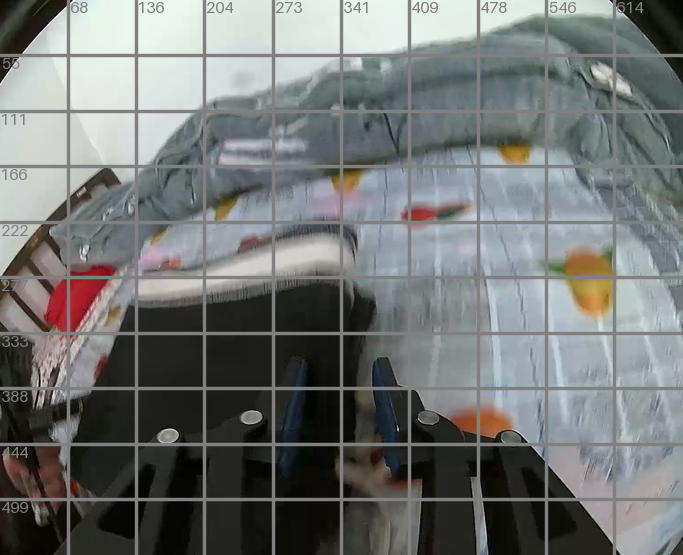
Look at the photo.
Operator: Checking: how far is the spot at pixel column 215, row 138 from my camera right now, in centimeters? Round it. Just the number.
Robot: 45
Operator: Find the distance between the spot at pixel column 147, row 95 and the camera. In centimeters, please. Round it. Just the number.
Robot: 61
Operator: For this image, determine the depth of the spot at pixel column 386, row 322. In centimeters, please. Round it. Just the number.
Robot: 21
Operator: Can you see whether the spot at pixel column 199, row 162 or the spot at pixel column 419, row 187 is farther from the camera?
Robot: spot at pixel column 199, row 162
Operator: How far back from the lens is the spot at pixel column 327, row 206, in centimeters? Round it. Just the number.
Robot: 37
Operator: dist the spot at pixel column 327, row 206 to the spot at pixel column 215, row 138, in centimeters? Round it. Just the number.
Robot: 29
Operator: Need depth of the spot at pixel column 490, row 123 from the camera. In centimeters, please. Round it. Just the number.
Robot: 28
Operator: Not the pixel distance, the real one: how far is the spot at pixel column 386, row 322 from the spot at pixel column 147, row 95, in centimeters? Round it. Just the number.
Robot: 103
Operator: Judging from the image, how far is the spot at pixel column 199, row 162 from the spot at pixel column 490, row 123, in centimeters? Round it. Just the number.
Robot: 54
